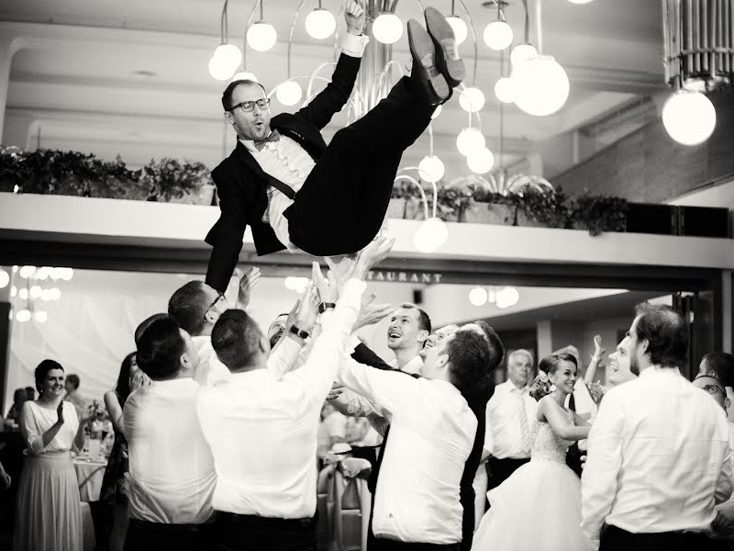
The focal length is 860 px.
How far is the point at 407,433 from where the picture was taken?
3.19 meters

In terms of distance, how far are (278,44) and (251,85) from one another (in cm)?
693

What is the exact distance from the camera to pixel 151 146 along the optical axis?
1383cm

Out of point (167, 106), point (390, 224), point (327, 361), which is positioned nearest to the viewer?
point (327, 361)

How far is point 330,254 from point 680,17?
1.33 meters

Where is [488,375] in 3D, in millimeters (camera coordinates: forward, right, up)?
(3550, 498, -408)

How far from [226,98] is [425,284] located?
6754 millimetres

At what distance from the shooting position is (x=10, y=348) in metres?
9.83

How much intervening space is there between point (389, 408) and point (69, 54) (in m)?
8.45

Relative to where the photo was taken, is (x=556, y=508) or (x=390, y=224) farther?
(x=390, y=224)

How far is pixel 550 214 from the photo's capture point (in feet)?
29.7

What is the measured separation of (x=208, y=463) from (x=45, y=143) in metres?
11.7

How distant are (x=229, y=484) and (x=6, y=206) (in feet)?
19.2

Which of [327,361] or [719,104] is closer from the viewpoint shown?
[327,361]

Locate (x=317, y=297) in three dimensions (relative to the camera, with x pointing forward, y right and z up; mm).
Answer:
(3007, -171, -75)

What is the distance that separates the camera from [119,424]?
15.6ft

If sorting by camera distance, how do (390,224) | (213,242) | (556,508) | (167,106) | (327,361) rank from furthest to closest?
(167,106) → (390,224) → (556,508) → (213,242) → (327,361)

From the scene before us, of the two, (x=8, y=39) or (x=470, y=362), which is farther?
(x=8, y=39)

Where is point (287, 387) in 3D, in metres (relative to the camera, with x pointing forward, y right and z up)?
(2.59, -0.24, -0.34)

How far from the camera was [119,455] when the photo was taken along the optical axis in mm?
5193

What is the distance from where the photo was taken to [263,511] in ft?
8.55

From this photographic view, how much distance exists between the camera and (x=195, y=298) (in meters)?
3.16

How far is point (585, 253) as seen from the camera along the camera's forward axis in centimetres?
912
